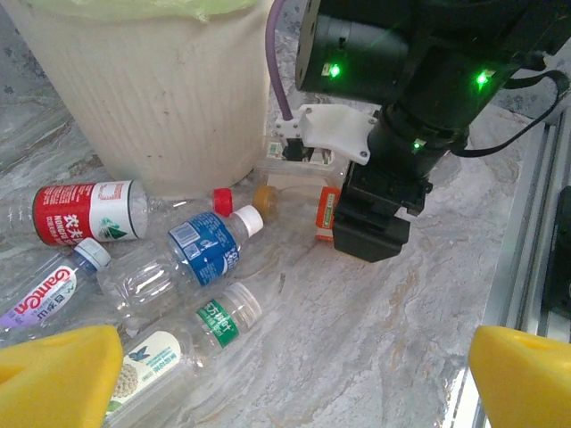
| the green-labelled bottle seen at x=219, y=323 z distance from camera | 0.293 m. |
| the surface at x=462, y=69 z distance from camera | 0.191 m. |
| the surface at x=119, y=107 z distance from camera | 0.305 m. |
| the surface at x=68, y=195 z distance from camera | 0.344 m. |
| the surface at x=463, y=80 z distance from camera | 0.195 m. |
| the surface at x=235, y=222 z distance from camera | 0.356 m. |
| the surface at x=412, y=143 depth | 0.236 m. |
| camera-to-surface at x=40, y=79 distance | 0.546 m. |
